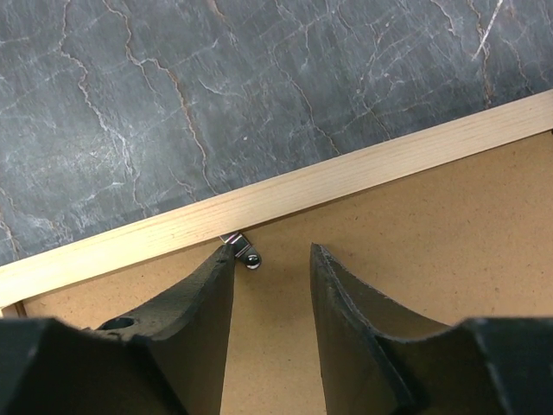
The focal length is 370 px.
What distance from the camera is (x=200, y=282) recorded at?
3.96 inches

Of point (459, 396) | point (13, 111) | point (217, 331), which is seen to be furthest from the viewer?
point (13, 111)

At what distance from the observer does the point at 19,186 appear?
0.159 meters

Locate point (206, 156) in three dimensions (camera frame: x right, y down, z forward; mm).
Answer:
(-30, -22, 163)

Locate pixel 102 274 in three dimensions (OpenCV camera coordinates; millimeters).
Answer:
(-72, 28, 153)

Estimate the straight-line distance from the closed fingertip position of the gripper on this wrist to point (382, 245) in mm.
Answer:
51

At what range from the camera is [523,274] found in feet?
0.555

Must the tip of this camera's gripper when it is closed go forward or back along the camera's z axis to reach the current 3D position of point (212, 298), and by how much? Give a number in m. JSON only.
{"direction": "back", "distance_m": 0.055}

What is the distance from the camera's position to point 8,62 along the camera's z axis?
6.22 inches

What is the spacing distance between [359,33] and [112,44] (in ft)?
0.355

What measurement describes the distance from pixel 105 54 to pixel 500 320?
0.574 ft

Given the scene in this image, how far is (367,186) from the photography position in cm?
15.6

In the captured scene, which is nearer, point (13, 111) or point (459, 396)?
point (459, 396)

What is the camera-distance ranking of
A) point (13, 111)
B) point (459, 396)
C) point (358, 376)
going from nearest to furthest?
point (459, 396)
point (358, 376)
point (13, 111)

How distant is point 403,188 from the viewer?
16.5 centimetres

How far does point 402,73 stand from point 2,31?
0.572 ft

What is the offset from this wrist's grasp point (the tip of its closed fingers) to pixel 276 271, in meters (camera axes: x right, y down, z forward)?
(0.001, 0.011, 0.015)

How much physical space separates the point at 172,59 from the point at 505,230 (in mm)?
166

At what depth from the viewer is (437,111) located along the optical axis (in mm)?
168

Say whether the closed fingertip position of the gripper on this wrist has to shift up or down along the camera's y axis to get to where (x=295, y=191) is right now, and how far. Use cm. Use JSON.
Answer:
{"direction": "up", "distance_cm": 2.4}

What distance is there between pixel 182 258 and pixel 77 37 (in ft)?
0.345

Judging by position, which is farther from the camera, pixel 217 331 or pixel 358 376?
pixel 217 331

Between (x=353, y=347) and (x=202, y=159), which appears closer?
(x=353, y=347)

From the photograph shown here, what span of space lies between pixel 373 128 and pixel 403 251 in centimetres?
5.6

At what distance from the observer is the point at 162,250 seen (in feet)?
0.502

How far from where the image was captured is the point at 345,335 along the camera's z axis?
0.242ft

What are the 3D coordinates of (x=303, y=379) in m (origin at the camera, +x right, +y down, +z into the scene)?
(0.012, 0.077, 0.166)
